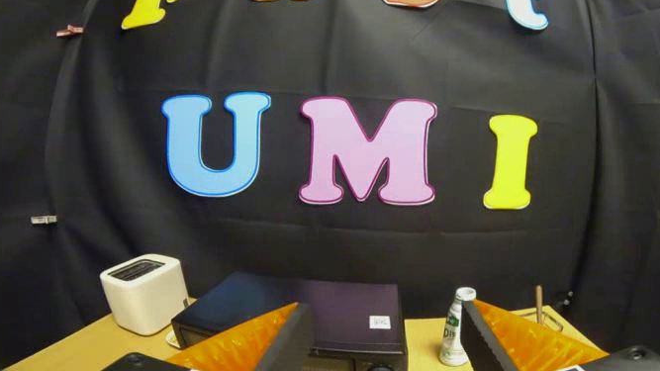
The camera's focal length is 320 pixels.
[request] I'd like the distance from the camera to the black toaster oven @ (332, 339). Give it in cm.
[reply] About 36.7 cm
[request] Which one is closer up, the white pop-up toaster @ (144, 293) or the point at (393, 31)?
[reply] The white pop-up toaster @ (144, 293)
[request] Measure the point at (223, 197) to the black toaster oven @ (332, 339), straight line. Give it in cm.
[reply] About 59.2 cm
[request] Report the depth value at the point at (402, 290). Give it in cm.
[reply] About 85.1 cm
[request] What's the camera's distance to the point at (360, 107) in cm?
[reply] About 83.1 cm
